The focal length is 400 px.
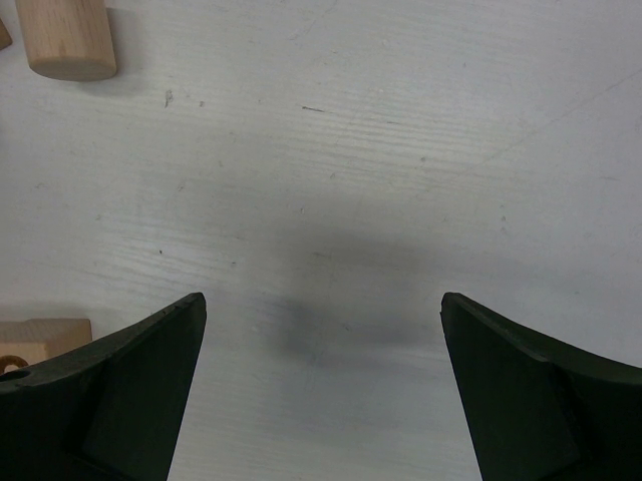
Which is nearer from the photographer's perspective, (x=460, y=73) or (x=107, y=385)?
(x=107, y=385)

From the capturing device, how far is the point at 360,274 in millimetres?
176

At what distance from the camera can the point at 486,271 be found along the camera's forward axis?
6.86 inches

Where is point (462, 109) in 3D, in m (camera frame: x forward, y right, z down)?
(0.165, 0.056, -0.058)

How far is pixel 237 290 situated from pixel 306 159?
0.066 m

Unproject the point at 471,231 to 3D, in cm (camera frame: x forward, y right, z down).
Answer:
(17.2, 6.2, -0.6)

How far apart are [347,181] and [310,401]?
0.104 m

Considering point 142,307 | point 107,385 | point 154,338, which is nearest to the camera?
point 107,385

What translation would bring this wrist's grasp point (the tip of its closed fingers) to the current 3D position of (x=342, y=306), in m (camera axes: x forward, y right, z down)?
(0.029, 0.008, 0.009)

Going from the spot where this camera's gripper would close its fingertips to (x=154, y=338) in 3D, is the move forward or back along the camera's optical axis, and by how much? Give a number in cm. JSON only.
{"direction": "back", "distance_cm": 4.5}

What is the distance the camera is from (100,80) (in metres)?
0.168

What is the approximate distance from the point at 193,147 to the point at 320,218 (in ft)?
0.208

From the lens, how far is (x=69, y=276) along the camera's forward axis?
0.597ft

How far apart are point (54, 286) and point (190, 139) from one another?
3.74 inches

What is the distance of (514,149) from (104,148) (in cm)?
17.8

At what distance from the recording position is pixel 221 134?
6.68 inches

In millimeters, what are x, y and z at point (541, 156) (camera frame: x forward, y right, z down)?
(166, 90, -38)

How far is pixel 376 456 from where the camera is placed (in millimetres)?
189

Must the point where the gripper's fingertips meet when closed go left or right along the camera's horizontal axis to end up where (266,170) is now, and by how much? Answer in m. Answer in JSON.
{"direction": "left", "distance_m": 0.026}

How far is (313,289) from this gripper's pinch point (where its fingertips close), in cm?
2.9

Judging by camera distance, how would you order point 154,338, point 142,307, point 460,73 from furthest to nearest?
point 142,307 > point 460,73 > point 154,338

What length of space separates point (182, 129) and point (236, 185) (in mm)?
33

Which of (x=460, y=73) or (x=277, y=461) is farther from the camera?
(x=277, y=461)

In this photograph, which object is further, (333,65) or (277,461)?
(277,461)

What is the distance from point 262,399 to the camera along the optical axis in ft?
0.613

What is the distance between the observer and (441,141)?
0.167 metres

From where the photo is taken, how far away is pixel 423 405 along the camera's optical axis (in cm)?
18.4
